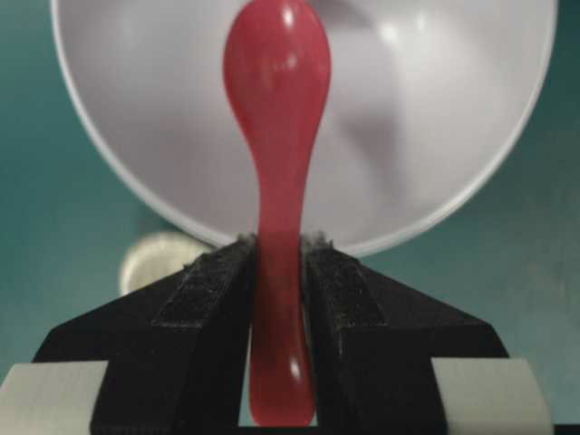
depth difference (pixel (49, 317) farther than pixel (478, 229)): 7.5 centimetres
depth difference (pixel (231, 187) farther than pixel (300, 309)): 6.9 centimetres
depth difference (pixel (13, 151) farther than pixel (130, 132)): 8.4 centimetres
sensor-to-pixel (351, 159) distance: 22.6 centimetres
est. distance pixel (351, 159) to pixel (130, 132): 8.2 centimetres
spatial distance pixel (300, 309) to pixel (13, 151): 20.7 centimetres
